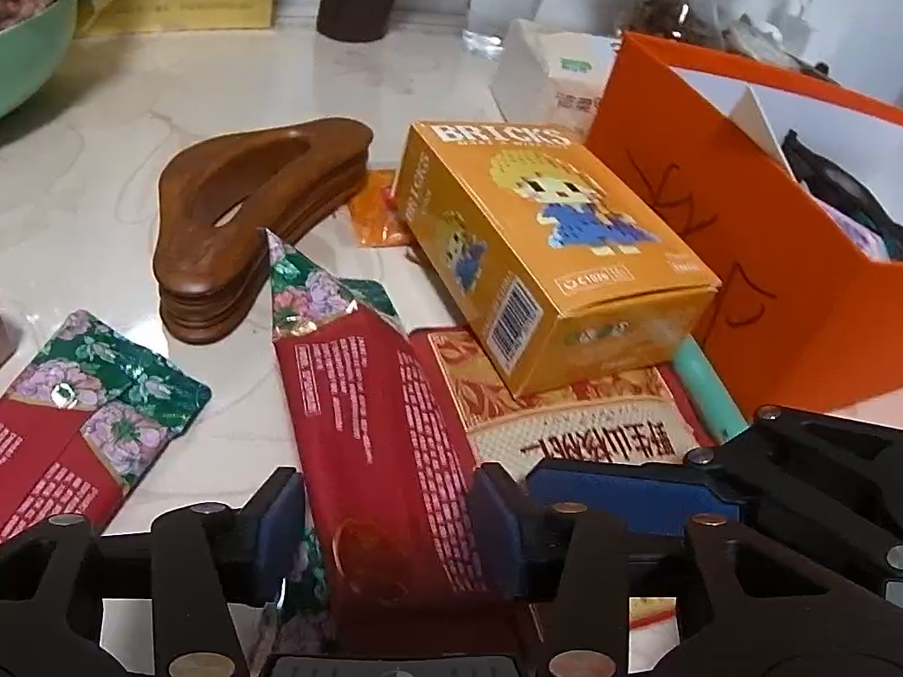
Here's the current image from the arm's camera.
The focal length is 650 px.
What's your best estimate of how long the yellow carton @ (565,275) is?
130 mm

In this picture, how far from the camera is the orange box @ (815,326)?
186 mm

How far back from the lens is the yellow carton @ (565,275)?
195 mm

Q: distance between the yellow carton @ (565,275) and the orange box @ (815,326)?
92 mm

